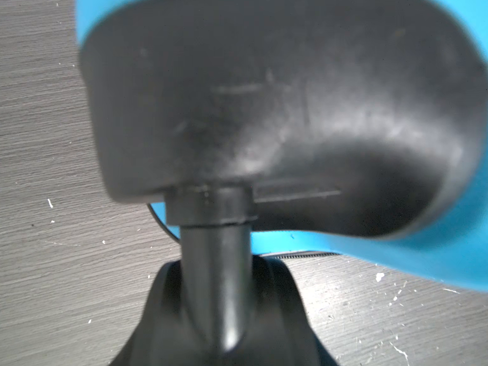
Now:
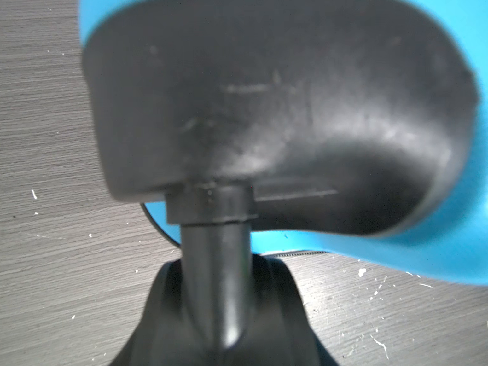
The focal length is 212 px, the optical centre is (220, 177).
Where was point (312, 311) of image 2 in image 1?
[327, 317]
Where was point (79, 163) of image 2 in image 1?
[91, 172]
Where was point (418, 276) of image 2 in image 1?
[439, 281]
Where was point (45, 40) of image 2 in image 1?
[57, 53]
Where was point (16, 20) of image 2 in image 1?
[29, 35]
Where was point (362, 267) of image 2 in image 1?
[379, 272]
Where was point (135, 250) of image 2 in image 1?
[147, 256]
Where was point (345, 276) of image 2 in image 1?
[362, 281]
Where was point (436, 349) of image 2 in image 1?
[463, 358]
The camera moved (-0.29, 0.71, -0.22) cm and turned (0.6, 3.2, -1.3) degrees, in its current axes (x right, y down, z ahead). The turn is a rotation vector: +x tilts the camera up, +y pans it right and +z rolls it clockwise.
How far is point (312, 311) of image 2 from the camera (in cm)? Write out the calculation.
Match in image 1: (327, 317)
Lens distortion: small, but non-square pixels can throw off triangulation
Depth ≈ 23.9 cm
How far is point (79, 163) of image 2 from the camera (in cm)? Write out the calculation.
Match in image 1: (91, 172)
Lens distortion: small
Corrected for the turn = (91, 172) rotated by (-0.6, -3.2, 1.3) degrees = (74, 171)
Disparity in y = 171 - 163 = 8 px, too small to triangulate
Depth ≈ 22.4 cm
